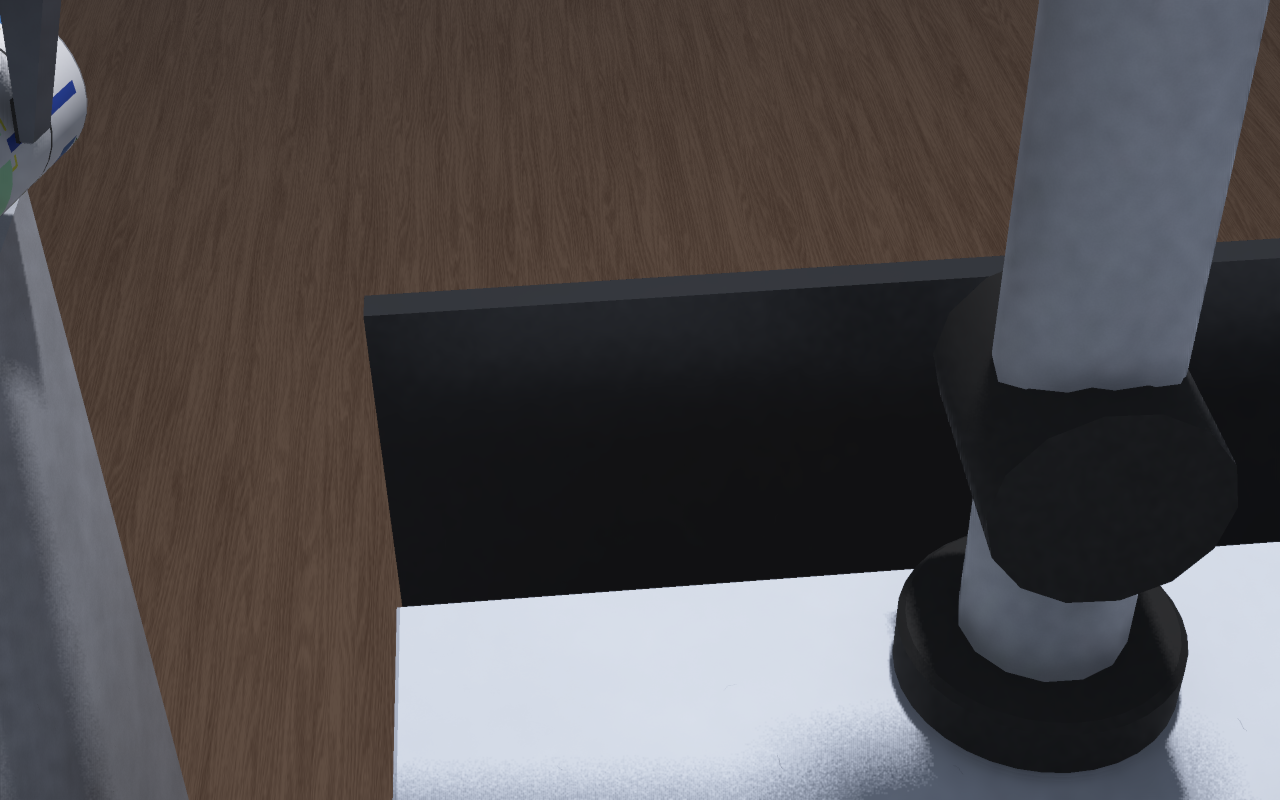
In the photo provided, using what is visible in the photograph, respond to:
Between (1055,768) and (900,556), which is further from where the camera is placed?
(900,556)

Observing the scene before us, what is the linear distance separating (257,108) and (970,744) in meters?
2.281

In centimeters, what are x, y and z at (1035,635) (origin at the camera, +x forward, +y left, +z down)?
(82.9, -18.6, 11.1)

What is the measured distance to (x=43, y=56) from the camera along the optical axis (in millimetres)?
640

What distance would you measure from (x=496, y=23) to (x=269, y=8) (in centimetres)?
42.1

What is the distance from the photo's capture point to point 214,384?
2307 mm

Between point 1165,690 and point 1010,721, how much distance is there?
7.9 centimetres

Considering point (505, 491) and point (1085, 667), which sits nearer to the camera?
point (1085, 667)

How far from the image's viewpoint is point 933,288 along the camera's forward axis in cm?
99.6

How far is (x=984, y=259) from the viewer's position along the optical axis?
3.308 ft

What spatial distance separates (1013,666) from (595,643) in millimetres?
215

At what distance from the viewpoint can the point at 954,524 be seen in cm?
111.2

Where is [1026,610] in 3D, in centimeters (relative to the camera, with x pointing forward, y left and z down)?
(82.2, -18.1, 9.8)

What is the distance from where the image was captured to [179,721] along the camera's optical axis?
6.071 ft

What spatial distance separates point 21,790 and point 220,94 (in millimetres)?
2360

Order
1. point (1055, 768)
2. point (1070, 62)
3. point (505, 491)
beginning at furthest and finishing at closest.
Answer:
point (505, 491) → point (1055, 768) → point (1070, 62)

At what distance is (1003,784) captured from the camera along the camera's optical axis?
0.840m

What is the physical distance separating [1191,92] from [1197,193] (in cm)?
4.7

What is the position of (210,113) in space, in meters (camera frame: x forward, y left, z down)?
(2.878, 0.702, -0.469)

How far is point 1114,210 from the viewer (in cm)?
68.3

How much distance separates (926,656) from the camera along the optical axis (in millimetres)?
859

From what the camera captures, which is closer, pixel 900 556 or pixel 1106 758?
pixel 1106 758

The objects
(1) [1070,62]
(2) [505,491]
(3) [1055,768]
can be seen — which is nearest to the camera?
(1) [1070,62]
